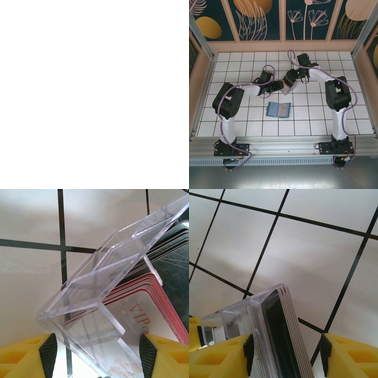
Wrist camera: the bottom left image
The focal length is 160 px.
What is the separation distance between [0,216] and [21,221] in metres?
0.011

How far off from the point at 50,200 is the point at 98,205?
0.040 m

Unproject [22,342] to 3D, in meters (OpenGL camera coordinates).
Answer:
(-0.038, -0.030, -0.081)

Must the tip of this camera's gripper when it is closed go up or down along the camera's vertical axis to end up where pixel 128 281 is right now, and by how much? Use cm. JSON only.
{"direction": "up", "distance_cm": 3.6}

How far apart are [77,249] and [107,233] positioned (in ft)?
0.108

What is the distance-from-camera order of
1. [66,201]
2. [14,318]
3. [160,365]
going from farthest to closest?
[66,201], [14,318], [160,365]

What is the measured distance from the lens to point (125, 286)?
0.074 m

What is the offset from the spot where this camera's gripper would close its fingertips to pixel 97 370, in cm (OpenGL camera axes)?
(0.0, -3.1, -2.3)

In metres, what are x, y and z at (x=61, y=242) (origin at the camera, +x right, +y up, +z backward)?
(-0.022, 0.028, -0.107)

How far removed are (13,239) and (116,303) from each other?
0.068m

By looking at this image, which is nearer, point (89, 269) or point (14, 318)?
point (14, 318)

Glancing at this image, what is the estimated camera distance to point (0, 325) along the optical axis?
0.084 m

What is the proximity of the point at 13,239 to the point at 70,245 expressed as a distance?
0.036 metres

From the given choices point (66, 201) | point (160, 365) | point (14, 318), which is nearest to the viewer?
point (160, 365)

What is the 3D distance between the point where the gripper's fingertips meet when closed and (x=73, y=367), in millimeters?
32

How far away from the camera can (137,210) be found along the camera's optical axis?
155 millimetres

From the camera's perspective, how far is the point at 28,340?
0.081 metres

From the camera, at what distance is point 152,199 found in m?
0.170

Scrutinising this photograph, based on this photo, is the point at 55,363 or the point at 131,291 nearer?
the point at 131,291

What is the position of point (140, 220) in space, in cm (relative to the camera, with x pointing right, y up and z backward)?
(4.6, 6.3, -15.4)

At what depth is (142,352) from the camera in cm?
8.6

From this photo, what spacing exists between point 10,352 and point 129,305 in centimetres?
6.0

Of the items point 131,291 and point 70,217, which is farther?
point 70,217

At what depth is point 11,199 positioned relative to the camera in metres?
0.090

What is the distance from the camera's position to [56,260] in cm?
10.4

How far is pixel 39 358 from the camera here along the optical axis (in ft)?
0.230

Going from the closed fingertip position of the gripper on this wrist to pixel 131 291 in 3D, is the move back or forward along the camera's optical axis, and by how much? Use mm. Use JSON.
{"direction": "back", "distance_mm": 21}
